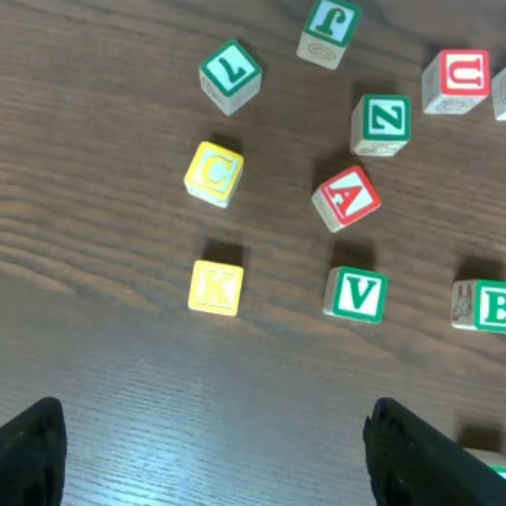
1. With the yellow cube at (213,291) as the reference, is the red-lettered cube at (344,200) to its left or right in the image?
right
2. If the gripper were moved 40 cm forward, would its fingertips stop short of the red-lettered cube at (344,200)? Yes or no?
no
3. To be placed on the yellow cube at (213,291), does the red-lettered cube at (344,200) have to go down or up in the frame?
down
